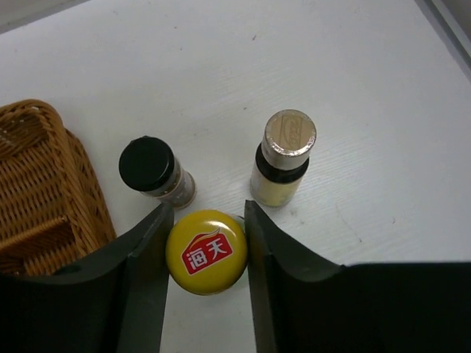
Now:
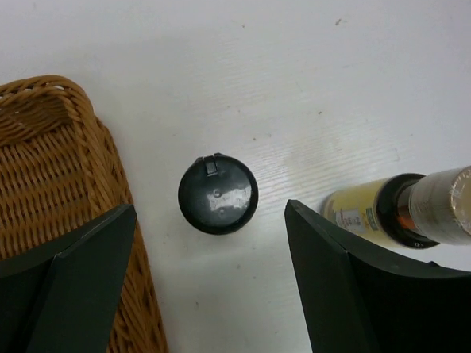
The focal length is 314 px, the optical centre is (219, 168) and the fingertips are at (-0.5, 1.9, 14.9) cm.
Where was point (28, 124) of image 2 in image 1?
[15, 141]
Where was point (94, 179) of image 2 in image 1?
[66, 173]
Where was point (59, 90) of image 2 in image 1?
[35, 110]
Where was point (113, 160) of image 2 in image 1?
[84, 162]
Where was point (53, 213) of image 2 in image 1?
[39, 210]
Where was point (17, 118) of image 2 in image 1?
[5, 137]
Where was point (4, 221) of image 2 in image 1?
[0, 222]
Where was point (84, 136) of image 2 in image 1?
[56, 141]
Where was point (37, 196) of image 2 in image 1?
[25, 198]
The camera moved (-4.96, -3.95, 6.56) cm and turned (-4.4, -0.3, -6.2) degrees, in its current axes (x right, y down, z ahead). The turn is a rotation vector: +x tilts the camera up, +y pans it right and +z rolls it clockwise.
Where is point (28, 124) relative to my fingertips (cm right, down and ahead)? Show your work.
In image 1: (15, 141)
Lens distortion: small
Corrected for the turn = (15, 141) rotated by (4.4, 0.3, 6.2) degrees = (20, 95)
Shift in y = 95 − 124 = -29 px
Pixels from centre = 95 − 168 = -73 px
Depth = (focal length × move down − pixels from centre × move ahead) ÷ shift = (314 × (-3.95) − (-73) × 6.56) ÷ (-29) = (-1240.3 − (-478.88)) ÷ (-29) = -761.42 ÷ (-29) = 26.3 cm
Right of the camera ≈ -16.3 cm
Down from the camera ≈ -3.7 cm
From the fingertips = (right, down, depth) − fingertips = (-16.3, -3.7, 26.3) − (-0.5, 1.9, 14.9) = (-15.8, -5.6, 11.4) cm
Between the fingers? no
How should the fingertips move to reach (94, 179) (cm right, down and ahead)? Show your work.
In image 1: (66, 173)
Lens distortion: small
Corrected for the turn = (66, 173) rotated by (4.4, 0.3, 6.2) degrees = (69, 132)
Shift in y = 132 − 179 = -47 px
Pixels from centre = 132 − 168 = -36 px
Depth = (focal length × move down − pixels from centre × move ahead) ÷ shift = (314 × (-3.95) − (-36) × 6.56) ÷ (-47) = (-1240.3 − (-236.16)) ÷ (-47) = -1004.14 ÷ (-47) = 21.4 cm
Right of the camera = (x − centre x) × depth ÷ focal length = (94 − 219) × 21.4 ÷ 314 = -8.5 cm
Down from the camera = (y − centre y) × depth ÷ focal length = (179 − 168) × 21.4 ÷ 314 = 0.7 cm
From the fingertips = (right, down, depth) − fingertips = (-8.5, 0.7, 21.4) − (-0.5, 1.9, 14.9) = (-8.0, -1.2, 6.5) cm
Between the fingers? no
